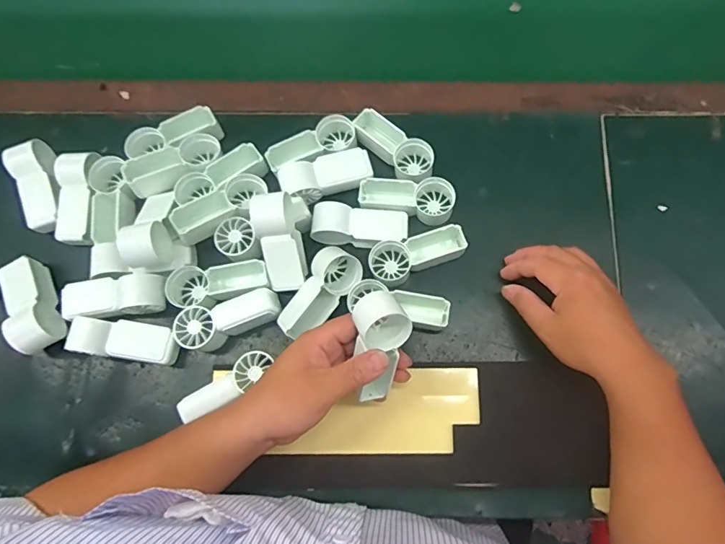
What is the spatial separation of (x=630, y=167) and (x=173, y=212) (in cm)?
46.2

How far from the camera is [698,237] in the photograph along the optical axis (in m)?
0.446

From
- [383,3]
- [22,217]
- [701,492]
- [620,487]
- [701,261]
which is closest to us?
[701,492]

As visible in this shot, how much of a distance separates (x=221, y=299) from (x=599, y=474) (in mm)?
377

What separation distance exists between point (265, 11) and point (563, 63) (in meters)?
0.381

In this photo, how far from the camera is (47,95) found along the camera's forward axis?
0.567m

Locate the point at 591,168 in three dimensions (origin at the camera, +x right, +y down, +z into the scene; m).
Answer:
(0.241, -0.109, 0.477)

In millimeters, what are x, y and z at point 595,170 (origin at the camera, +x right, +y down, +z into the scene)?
(245, -106, 476)

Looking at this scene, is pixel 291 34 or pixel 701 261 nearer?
pixel 701 261

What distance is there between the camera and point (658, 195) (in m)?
0.464

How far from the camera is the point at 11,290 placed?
18.83 inches

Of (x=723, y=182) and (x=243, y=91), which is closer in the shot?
(x=723, y=182)

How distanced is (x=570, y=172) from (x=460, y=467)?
31.5 cm

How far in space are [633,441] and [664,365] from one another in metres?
0.066

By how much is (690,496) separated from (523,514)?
0.435 ft

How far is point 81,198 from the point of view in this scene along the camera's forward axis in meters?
0.498

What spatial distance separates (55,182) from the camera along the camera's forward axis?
19.56 inches

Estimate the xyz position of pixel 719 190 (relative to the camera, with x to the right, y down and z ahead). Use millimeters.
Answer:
(367, -84, 456)

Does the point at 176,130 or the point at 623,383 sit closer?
the point at 623,383

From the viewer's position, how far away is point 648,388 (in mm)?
352

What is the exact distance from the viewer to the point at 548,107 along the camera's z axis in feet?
1.645

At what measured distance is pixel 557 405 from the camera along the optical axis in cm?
42.2

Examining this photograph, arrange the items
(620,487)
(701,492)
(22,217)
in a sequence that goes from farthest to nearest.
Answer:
(22,217), (620,487), (701,492)
